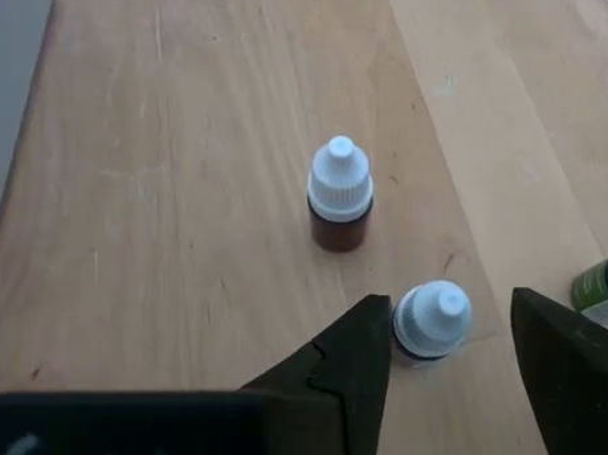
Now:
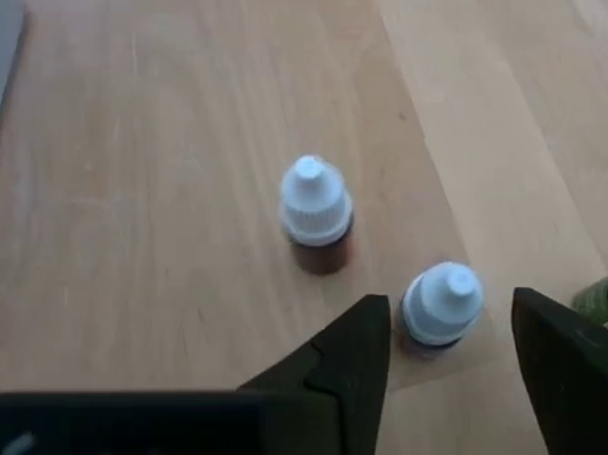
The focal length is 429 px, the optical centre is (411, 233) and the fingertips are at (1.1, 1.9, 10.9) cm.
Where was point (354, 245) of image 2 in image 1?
[370, 224]
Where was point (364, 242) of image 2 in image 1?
[378, 223]
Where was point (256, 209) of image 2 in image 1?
[275, 187]
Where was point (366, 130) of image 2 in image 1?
[379, 117]
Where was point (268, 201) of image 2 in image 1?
[286, 180]
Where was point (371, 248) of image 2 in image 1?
[384, 229]
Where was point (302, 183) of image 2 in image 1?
[335, 160]
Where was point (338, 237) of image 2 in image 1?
[360, 214]
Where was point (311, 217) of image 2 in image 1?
[340, 193]
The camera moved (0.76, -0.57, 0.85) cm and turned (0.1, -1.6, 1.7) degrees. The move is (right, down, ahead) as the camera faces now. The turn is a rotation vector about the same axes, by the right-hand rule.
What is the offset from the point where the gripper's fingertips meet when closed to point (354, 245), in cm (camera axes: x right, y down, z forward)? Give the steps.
In image 1: (370, 224)
Lens distortion: small
Corrected for the turn = (370, 224) rotated by (-0.1, 1.6, -1.7) degrees = (382, 226)
Parallax in x = 382 - 354 = 28 px
Pixels from centre = 382 - 411 = -29 px
Depth = (focal length * move right - pixels from centre * move ahead) / parallax = (429 * 0.76 - (-29) * 0.85) / 28 = (326.04 - (-24.65)) / 28 = 350.69 / 28 = 12.5 cm
Right of the camera = (x - centre x) * depth / focal length = (354 - 411) * 12.5 / 429 = -1.7 cm
Down from the camera = (y - centre y) * depth / focal length = (245 - 233) * 12.5 / 429 = 0.3 cm
From the fingertips = (right, down, depth) - fingertips = (-1.7, 0.3, 12.5) - (1.1, 1.9, 10.9) = (-2.8, -1.6, 1.6) cm
Between the fingers? no
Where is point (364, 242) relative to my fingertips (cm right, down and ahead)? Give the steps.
In image 1: (378, 223)
Lens distortion: small
Corrected for the turn = (378, 223) rotated by (-0.1, 1.6, -1.7) degrees = (390, 225)
Parallax in x = 390 - 364 = 26 px
Pixels from centre = 390 - 411 = -21 px
Depth = (focal length * move right - pixels from centre * move ahead) / parallax = (429 * 0.76 - (-21) * 0.85) / 26 = (326.04 - (-17.85)) / 26 = 343.89 / 26 = 13.2 cm
Right of the camera = (x - centre x) * depth / focal length = (364 - 411) * 13.2 / 429 = -1.4 cm
Down from the camera = (y - centre y) * depth / focal length = (242 - 233) * 13.2 / 429 = 0.3 cm
From the fingertips = (right, down, depth) - fingertips = (-1.4, 0.3, 13.2) - (1.1, 1.9, 10.9) = (-2.5, -1.6, 2.3) cm
Between the fingers? no
